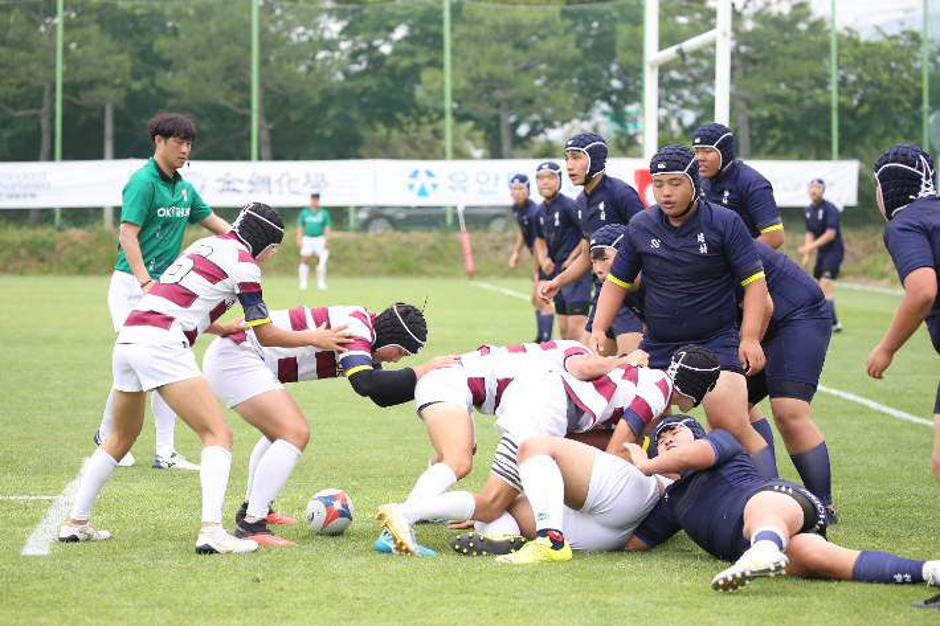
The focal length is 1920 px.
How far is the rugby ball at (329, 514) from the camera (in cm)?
923.4
